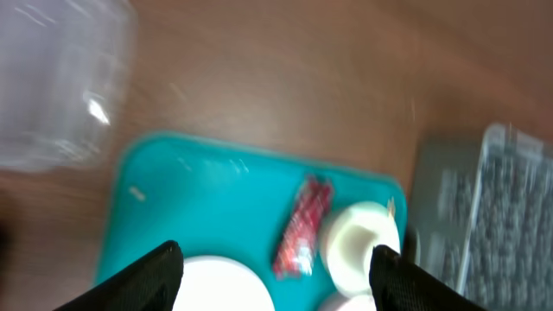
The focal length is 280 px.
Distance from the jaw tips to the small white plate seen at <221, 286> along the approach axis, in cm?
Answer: Around 17.1 cm
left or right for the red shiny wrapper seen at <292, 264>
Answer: Right
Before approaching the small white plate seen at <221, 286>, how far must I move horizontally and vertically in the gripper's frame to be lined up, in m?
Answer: Left 0.069 m, down 0.227 m
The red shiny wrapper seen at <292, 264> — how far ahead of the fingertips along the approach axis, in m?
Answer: Around 0.202 m
